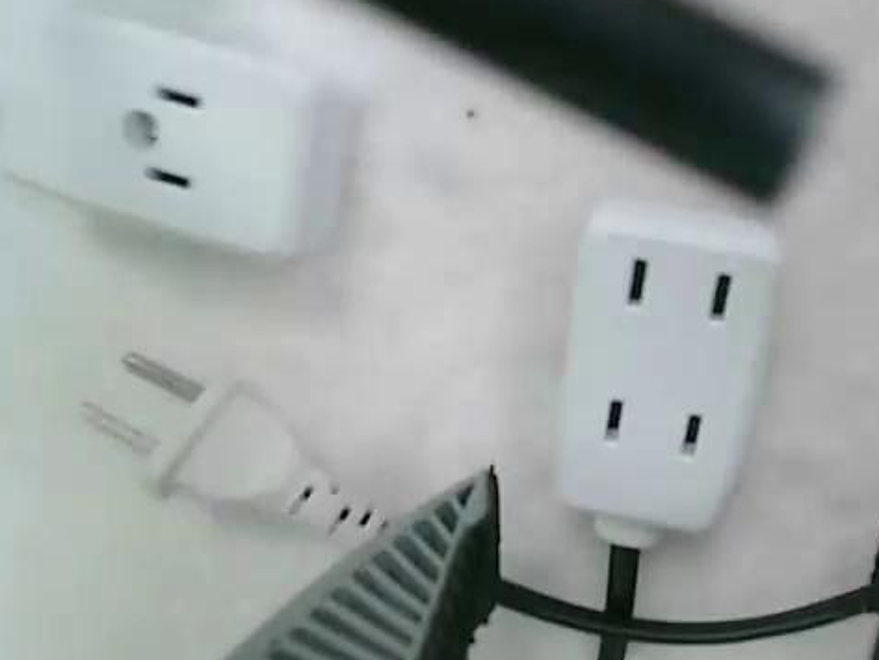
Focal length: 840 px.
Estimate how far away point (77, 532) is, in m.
0.170
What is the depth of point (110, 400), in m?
0.162
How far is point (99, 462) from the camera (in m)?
0.166
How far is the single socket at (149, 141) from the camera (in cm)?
13.0
